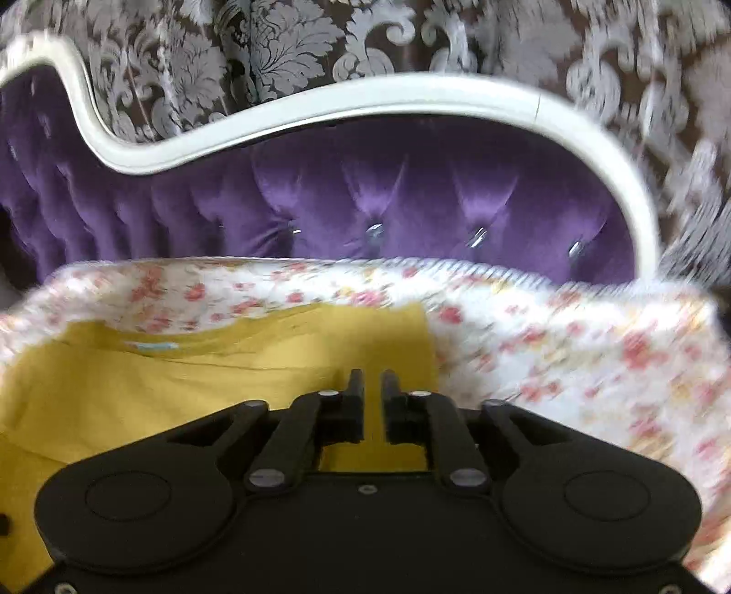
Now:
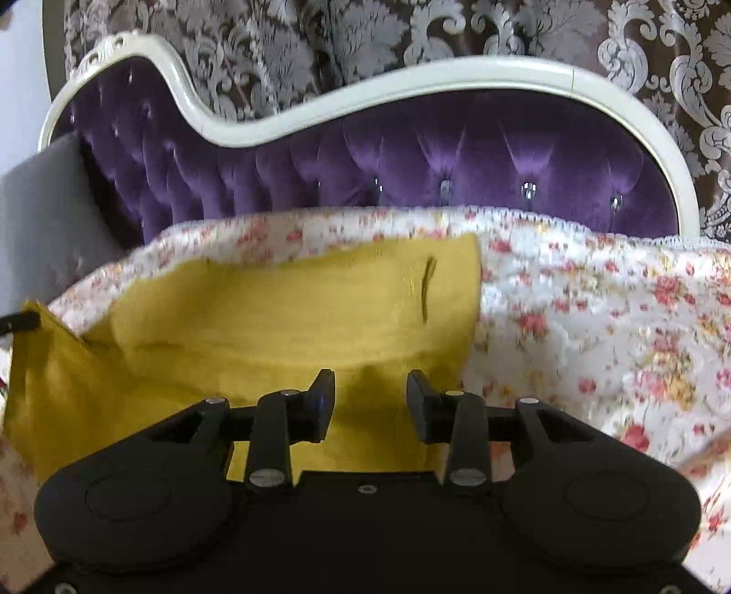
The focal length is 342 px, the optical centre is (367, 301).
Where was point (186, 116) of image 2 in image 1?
[84, 135]
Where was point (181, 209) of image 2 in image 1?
[76, 246]
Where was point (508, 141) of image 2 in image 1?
[458, 179]
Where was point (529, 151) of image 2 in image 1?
[483, 191]
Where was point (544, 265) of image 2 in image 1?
[502, 336]
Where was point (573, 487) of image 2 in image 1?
on the gripper
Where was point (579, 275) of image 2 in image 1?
[543, 347]
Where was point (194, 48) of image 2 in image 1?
[98, 54]
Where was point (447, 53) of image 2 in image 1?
[386, 67]
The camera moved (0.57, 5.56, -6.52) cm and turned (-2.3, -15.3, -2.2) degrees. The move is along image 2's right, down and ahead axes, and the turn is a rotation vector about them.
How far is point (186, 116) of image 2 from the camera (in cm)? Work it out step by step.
Match in image 1: (84, 135)
Lens distortion: too large to triangulate
Depth by eye: about 55.1 cm
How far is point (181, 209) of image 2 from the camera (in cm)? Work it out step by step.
Match in image 1: (76, 246)
Lens distortion: too large to triangulate
Depth by eye: about 61.7 cm
